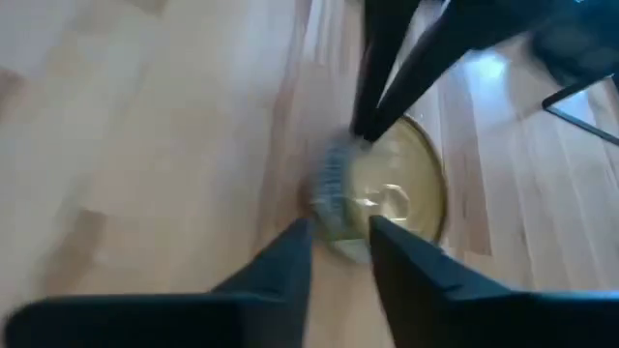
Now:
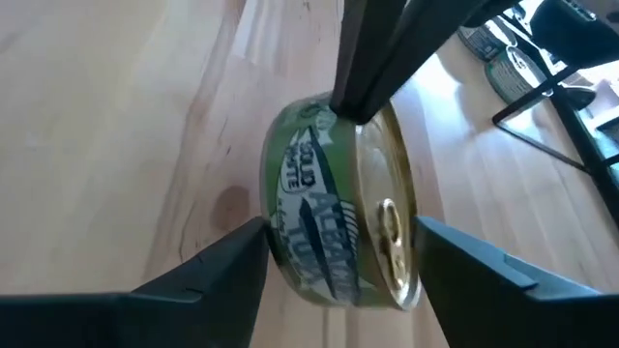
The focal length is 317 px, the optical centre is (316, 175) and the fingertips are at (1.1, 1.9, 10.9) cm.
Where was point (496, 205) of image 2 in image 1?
[536, 186]
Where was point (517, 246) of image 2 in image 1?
[553, 223]
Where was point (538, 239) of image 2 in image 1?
[576, 217]
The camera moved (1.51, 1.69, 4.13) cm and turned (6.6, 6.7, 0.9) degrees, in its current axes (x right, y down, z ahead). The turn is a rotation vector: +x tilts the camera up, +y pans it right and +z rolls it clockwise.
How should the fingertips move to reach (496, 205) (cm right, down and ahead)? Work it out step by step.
In image 1: (536, 186)
Lens distortion: small
With the camera's turn undone = (536, 186) rotated by (-6.6, -6.7, -0.9) degrees = (487, 218)
Shift in y = 218 − 205 = 13 px
Pixels from centre = 218 − 175 = 43 px
Depth = (focal length × move down − pixels from centre × move ahead) ÷ shift = (317 × 1.69 − 43 × 4.13) ÷ 13 = (535.73 − 177.59) ÷ 13 = 358.14 ÷ 13 = 27.5 cm
Right of the camera ≈ 15.8 cm
Down from the camera ≈ 2.7 cm
From the fingertips = (right, down, depth) − fingertips = (15.8, 2.7, 27.5) − (1.1, 1.9, 10.9) = (14.7, 0.8, 16.6) cm
Would the fingertips close on that exact spot? no
